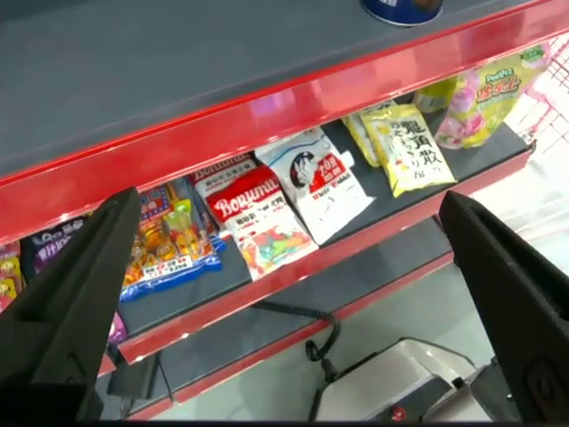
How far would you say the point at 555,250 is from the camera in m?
1.26

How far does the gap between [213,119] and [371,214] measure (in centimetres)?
48.9

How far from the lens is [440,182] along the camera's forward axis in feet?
2.41

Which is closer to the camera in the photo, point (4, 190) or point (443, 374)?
point (4, 190)

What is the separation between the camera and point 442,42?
1.044ft

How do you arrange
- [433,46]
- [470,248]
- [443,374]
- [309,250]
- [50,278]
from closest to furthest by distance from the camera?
[50,278], [470,248], [433,46], [309,250], [443,374]

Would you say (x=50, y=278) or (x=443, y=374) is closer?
(x=50, y=278)

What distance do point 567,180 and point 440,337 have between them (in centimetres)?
72.8

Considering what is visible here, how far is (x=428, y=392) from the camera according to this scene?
2.810ft

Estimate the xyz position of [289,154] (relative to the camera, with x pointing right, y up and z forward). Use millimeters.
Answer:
(8, 101, 681)

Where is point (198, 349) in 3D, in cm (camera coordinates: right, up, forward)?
(-21.0, -33.3, 93.3)

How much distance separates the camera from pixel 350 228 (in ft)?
2.24

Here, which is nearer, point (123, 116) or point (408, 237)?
point (123, 116)

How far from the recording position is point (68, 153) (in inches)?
9.08

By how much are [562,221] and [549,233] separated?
76 mm

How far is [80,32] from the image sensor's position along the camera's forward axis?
0.935ft

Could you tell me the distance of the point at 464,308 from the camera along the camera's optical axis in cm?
116.8

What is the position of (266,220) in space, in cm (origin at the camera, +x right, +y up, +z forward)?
(-3.1, -1.2, 63.9)

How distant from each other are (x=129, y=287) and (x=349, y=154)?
17.43 inches

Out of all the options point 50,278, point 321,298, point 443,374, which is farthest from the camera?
point 321,298

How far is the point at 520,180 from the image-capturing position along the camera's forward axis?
1.36 meters

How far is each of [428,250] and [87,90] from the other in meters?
1.05

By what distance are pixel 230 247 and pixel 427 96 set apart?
49.4 centimetres
